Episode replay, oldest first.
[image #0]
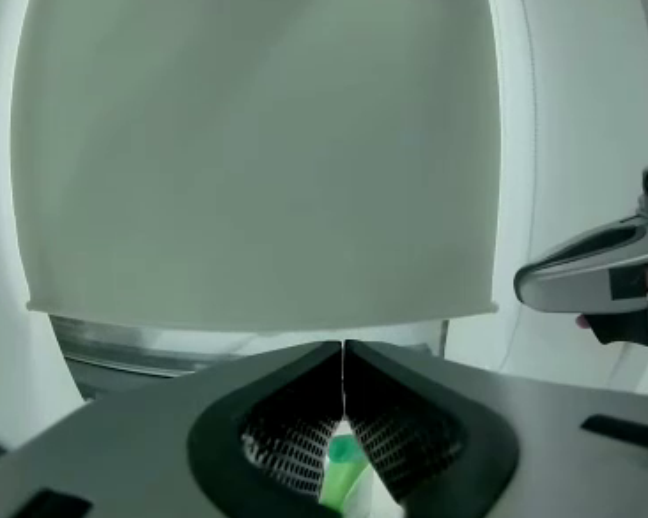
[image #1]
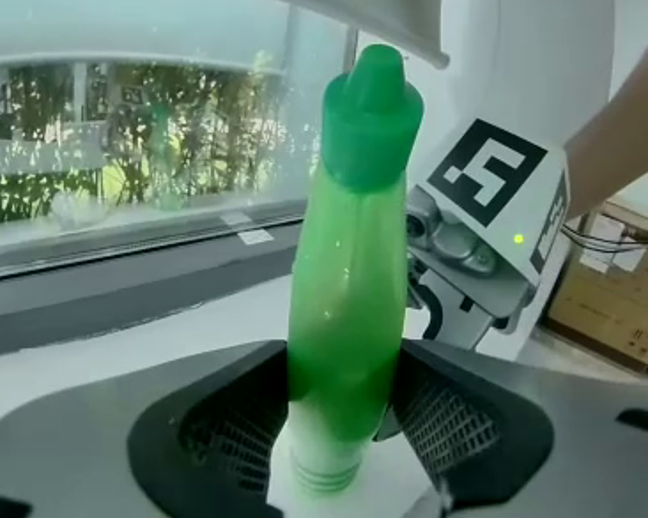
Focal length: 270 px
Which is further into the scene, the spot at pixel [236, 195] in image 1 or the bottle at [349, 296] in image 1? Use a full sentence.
Between the spot at pixel [236, 195] in image 1 and the bottle at [349, 296] in image 1, the one lying at greater depth is the spot at pixel [236, 195] in image 1.
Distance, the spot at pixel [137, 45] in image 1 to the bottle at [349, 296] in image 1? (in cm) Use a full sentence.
Measured point to point, the spot at pixel [137, 45] in image 1 and the bottle at [349, 296] in image 1 are 51.2cm apart.
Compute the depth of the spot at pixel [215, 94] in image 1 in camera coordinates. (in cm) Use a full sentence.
Looking through the camera, the spot at pixel [215, 94] in image 1 is about 38.6cm away.
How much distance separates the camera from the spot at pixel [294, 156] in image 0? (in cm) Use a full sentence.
Measured from the camera, the spot at pixel [294, 156] in image 0 is 30.6cm away.
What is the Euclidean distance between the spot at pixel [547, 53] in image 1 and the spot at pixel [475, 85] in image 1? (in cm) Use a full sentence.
The straight-line distance between the spot at pixel [547, 53] in image 1 and the spot at pixel [475, 85] in image 1 is 10.4cm.
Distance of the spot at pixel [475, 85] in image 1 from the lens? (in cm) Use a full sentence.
Looking through the camera, the spot at pixel [475, 85] in image 1 is about 27.1cm away.
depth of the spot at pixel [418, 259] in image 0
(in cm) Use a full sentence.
The z-distance from the camera to the spot at pixel [418, 259] in image 0 is 35.6cm.
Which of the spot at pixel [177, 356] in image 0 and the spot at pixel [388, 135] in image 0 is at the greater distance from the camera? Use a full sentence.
Looking at the spot at pixel [177, 356] in image 0 and the spot at pixel [388, 135] in image 0, the one further back is the spot at pixel [177, 356] in image 0.
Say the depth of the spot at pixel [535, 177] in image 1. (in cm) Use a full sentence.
Looking through the camera, the spot at pixel [535, 177] in image 1 is about 10.5cm away.
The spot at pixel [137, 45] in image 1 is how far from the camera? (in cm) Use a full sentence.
The camera is separated from the spot at pixel [137, 45] in image 1 by 29.9cm.
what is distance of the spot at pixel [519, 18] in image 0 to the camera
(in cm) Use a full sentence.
Along the camera's viewing axis, the spot at pixel [519, 18] in image 0 is 22.6cm out.
